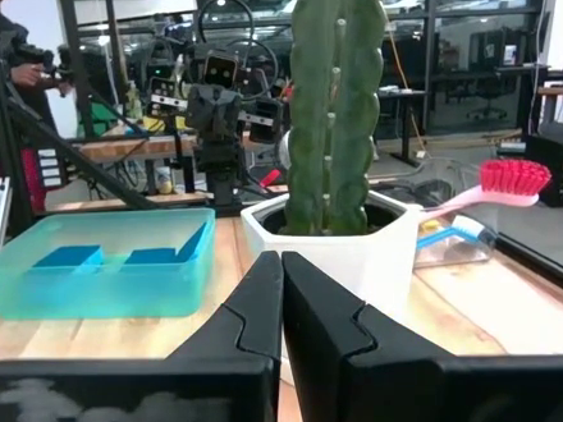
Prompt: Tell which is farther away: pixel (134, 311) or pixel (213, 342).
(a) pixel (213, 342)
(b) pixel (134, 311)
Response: (b)

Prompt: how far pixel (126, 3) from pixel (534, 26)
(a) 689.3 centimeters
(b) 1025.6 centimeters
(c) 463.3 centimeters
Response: (c)

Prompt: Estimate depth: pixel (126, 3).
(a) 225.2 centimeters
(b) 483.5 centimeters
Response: (b)

